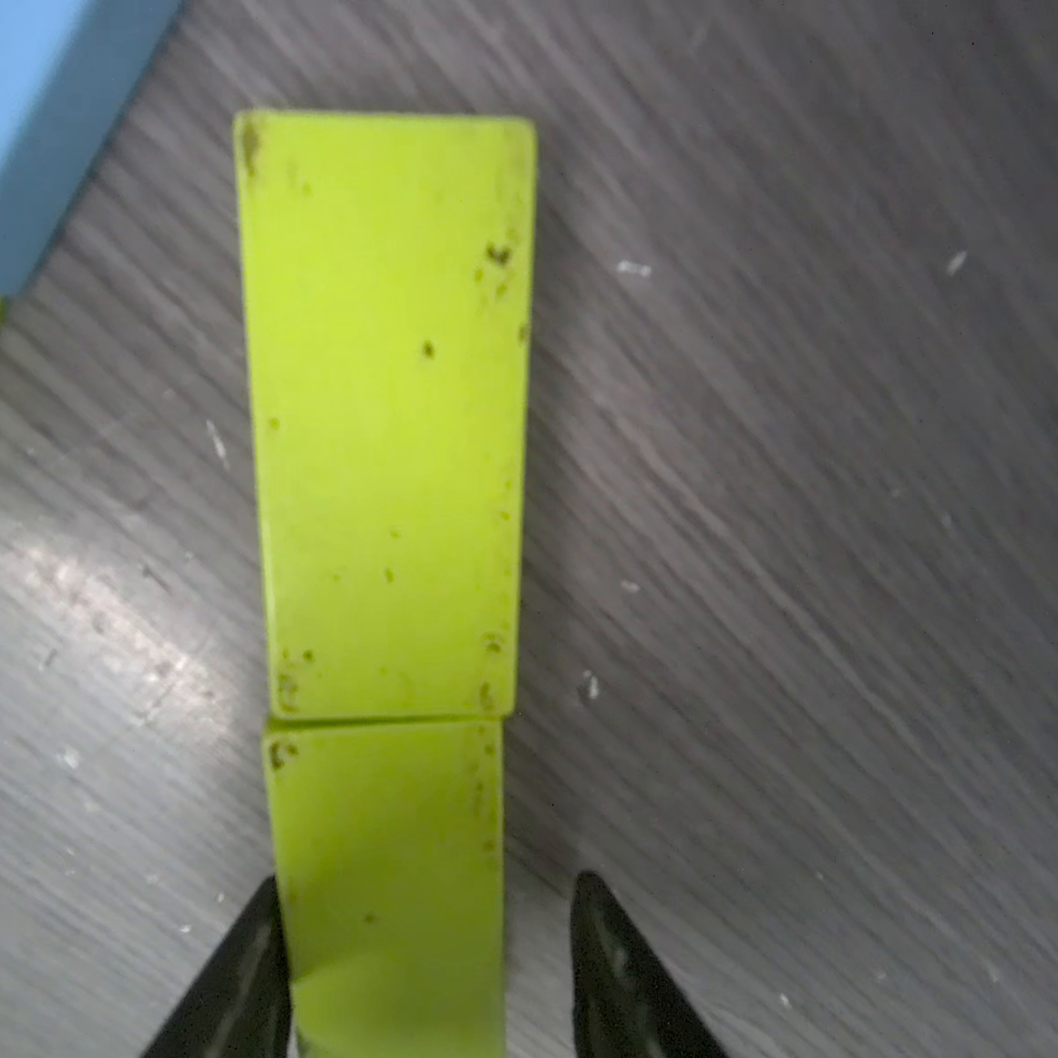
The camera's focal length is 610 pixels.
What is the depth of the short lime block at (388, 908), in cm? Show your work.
True size: about 2.9 cm
Edges: (282, 910), (504, 906)
Size in pixels = sqrt((504 - 282)^2 + (910 - 906)^2) = 222 px
Distance from the camera = focal length * true size / size in pixels = 610 * 2.9 / 222 = 8.0 cm
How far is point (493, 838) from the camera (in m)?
0.077
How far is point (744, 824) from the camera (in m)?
0.096
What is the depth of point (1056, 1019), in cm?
10.8
